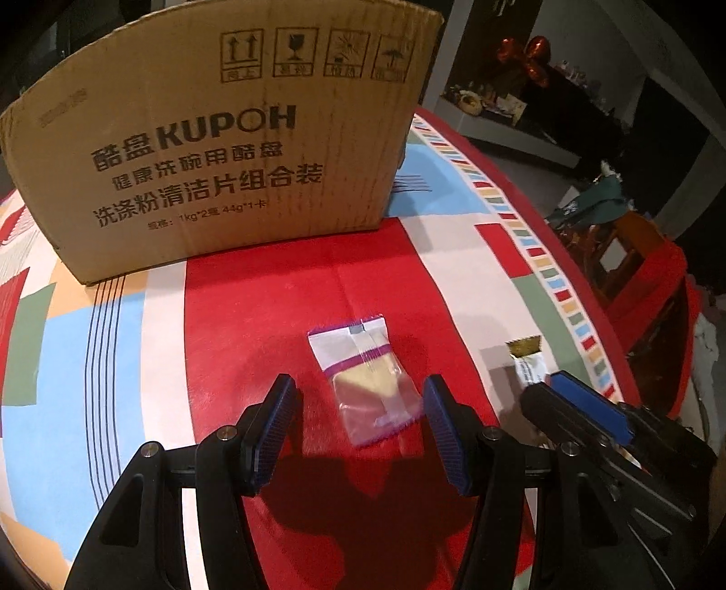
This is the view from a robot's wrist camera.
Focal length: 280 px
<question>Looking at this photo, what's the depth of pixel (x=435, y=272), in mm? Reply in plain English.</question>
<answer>The distance between the lens and pixel (x=435, y=272) is 185 millimeters.</answer>
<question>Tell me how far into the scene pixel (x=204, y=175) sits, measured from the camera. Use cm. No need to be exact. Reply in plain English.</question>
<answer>The camera sees pixel (x=204, y=175) at a depth of 11 centimeters.</answer>
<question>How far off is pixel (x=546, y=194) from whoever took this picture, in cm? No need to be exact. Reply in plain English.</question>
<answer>In camera coordinates, pixel (x=546, y=194) has a depth of 193 centimeters.</answer>
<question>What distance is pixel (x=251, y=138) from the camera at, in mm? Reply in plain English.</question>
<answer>Pixel (x=251, y=138) has a depth from the camera of 103 millimeters.</answer>
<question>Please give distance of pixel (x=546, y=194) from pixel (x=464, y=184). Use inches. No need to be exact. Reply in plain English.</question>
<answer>Taking depth into account, pixel (x=546, y=194) and pixel (x=464, y=184) are 96 inches apart.</answer>
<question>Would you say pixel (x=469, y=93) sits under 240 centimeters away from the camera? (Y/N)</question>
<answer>Y</answer>
